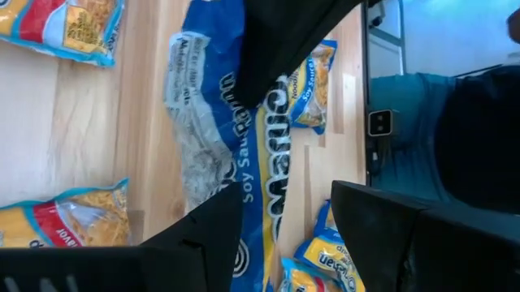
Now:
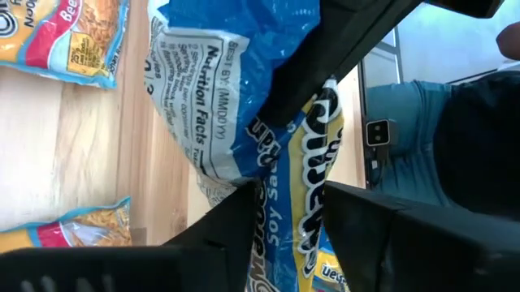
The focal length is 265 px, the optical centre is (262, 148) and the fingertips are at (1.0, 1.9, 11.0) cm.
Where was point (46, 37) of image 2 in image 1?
[41, 9]
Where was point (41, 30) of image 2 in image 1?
[36, 1]
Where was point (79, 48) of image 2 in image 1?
[76, 22]
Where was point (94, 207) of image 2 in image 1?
[91, 187]
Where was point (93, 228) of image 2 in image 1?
[90, 208]
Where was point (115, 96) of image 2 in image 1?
[113, 76]
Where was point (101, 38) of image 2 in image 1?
[99, 13]
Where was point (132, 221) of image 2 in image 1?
[130, 203]
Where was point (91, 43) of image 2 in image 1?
[88, 18]
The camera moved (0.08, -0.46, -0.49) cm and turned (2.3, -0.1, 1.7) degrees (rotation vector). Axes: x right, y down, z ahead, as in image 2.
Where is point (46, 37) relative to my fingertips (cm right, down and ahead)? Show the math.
In image 1: (41, 9)
Lens distortion: small
With the camera's turn undone = (41, 9) rotated by (-2.3, 0.1, -1.7) degrees = (42, 29)
Disparity in y = 29 - 37 = -8 px, too small to triangulate
Estimated depth ≈ 22.9 cm
Right of the camera ≈ -19.0 cm
Down from the camera ≈ -9.7 cm
From the fingertips = (right, down, depth) - fingertips = (-19.0, -9.7, 22.9) - (1.0, 1.9, 11.0) = (-20.0, -11.6, 11.9) cm
Is that point where the fingertips would close? no
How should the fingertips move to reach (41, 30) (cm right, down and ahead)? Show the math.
In image 1: (36, 1)
Lens distortion: small
With the camera's turn undone = (36, 1) rotated by (-2.3, 0.1, -1.7) degrees = (37, 21)
Disparity in y = 21 - 30 = -9 px, too small to triangulate
Estimated depth ≈ 22.8 cm
Right of the camera ≈ -19.3 cm
Down from the camera ≈ -10.3 cm
From the fingertips = (right, down, depth) - fingertips = (-19.3, -10.3, 22.8) - (1.0, 1.9, 11.0) = (-20.3, -12.2, 11.8) cm
Is that point where the fingertips would close? no
